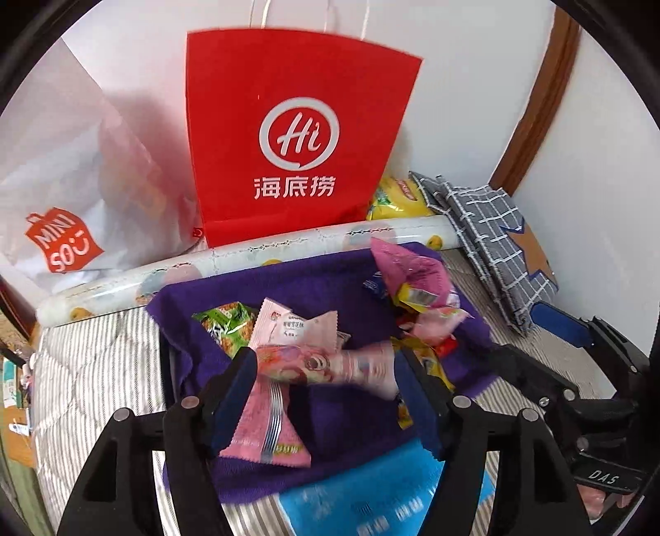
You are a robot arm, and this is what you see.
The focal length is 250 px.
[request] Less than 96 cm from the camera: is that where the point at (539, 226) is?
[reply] yes
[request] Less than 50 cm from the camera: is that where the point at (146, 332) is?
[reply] yes
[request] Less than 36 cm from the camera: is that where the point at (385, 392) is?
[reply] yes
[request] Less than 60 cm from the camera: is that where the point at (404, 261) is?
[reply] yes
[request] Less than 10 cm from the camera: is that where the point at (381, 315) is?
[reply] no
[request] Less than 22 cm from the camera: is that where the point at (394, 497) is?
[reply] yes
